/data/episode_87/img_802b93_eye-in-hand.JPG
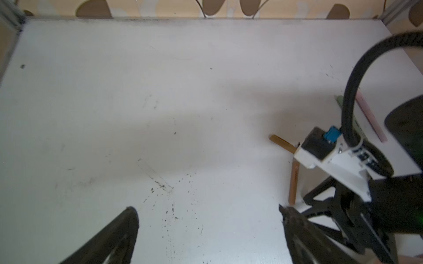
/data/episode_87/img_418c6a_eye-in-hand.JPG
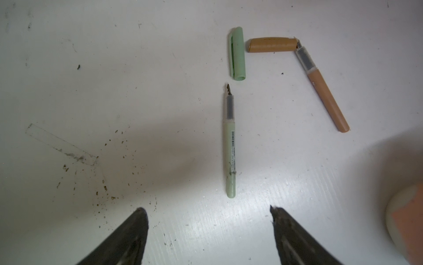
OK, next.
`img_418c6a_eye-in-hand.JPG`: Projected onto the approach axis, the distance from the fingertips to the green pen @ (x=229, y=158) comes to 8.1 centimeters.
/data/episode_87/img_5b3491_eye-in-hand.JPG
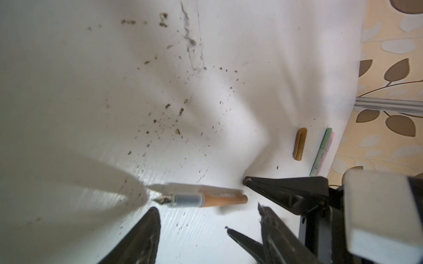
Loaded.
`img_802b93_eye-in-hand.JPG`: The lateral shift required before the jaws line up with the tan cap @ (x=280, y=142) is 15.1 centimeters right.
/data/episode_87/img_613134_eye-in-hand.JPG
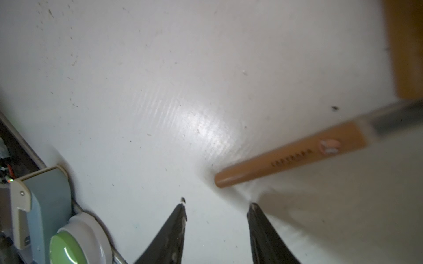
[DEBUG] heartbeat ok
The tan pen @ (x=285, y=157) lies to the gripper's right.
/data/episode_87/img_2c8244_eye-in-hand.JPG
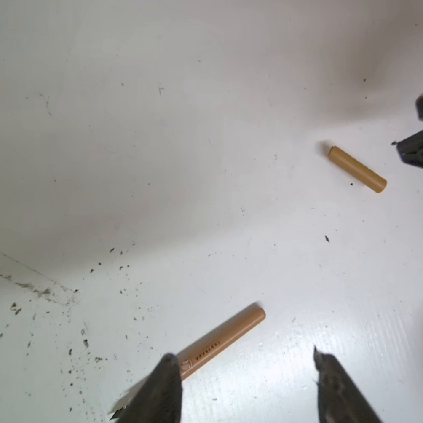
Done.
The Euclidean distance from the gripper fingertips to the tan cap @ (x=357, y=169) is 21.0 centimeters.
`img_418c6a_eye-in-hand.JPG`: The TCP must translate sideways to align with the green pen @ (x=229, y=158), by 2.3 centimeters right.
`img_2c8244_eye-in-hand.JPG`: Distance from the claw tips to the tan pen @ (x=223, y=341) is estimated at 13.3 centimeters.
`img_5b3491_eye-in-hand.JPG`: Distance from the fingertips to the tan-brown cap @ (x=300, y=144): 23.7 centimeters.
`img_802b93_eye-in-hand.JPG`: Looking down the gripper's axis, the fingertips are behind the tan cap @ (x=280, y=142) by 20.9 centimeters.
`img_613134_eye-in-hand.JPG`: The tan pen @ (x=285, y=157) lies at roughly 8.2 centimeters from the camera.
